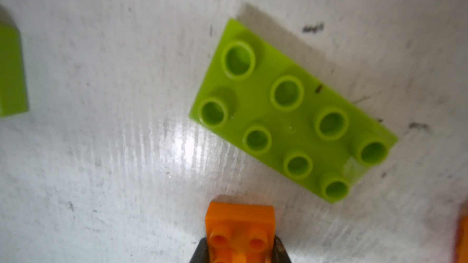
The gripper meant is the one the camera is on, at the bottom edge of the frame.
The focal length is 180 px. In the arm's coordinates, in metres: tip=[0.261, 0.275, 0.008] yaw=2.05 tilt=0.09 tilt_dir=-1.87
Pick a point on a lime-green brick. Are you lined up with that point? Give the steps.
Lime-green brick: at (261, 103)
Going straight down, the gripper lands at: (241, 250)
Offset right in the picture ~ 0.006 m
Offset up in the picture ~ 0.075 m
Picture right, in the arm's axes = (cos(yaw), sin(yaw)) = (cos(2.05), sin(2.05)) = (-0.461, 0.887)
Picture up, in the arm's axes = (-sin(yaw), cos(yaw)) = (-0.887, -0.461)
Move = offset right * picture right + offset up * picture up = 0.006 * (-0.461, 0.887) + 0.075 * (-0.887, -0.461) = (-0.069, -0.029) m
Target = tip + move = (0.261, 0.275) + (-0.069, -0.029) = (0.192, 0.246) m
Distance to move = sqrt((-0.069)**2 + (-0.029)**2) = 0.075 m
Lined up (within 0.02 m)? 0.075 >= 0.02, so no
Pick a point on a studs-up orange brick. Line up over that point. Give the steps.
Studs-up orange brick: at (240, 225)
Going straight down, the gripper lands at: (241, 250)
Offset right in the picture ~ -0.001 m
Offset up in the picture ~ 0.023 m
Picture right, in the arm's axes = (cos(yaw), sin(yaw)) = (cos(2.05), sin(2.05)) = (-0.461, 0.887)
Picture up, in the arm's axes = (-sin(yaw), cos(yaw)) = (-0.887, -0.461)
Move = offset right * picture right + offset up * picture up = -0.001 * (-0.461, 0.887) + 0.023 * (-0.887, -0.461) = (-0.020, -0.011) m
Target = tip + move = (0.261, 0.275) + (-0.020, -0.011) = (0.241, 0.264) m
Distance to move = sqrt((-0.020)**2 + (-0.011)**2) = 0.023 m
Lined up already (within 0.02 m)? 0.023 >= 0.02, so no
